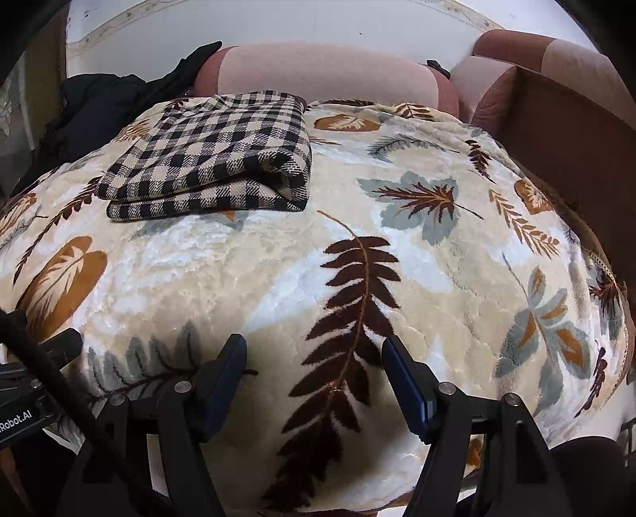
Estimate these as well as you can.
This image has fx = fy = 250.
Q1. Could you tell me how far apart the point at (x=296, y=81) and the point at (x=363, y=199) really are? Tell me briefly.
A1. Somewhere around 20.1 inches.

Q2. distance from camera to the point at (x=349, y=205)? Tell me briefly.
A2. About 9.8 inches from the camera.

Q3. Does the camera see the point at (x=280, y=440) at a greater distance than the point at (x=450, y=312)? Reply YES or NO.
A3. NO

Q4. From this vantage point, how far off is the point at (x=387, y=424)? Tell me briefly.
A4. Roughly 4.6 inches.

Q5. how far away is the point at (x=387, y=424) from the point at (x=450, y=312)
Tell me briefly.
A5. Estimated: 3.8 inches.

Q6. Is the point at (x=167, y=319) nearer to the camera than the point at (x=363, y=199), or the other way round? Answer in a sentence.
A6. The point at (x=167, y=319) is nearer the lens.

